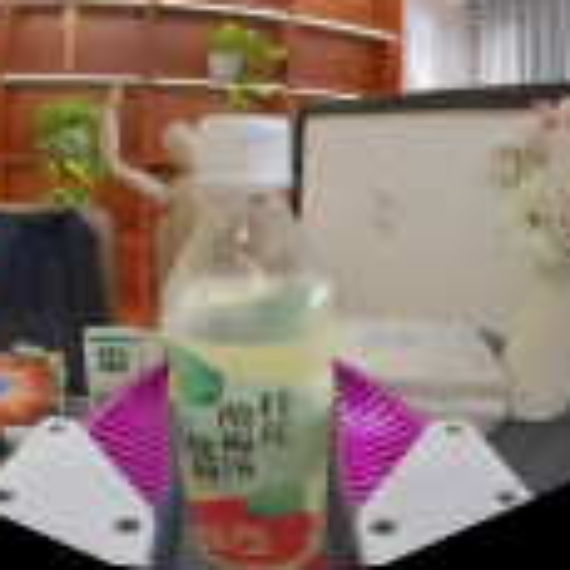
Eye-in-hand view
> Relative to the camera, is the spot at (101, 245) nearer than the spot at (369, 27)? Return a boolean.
True
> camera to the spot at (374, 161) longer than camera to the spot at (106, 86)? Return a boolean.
False
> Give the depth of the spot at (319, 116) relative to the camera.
1.19 metres
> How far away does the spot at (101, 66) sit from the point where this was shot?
1.89 metres
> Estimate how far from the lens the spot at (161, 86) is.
2.04 metres
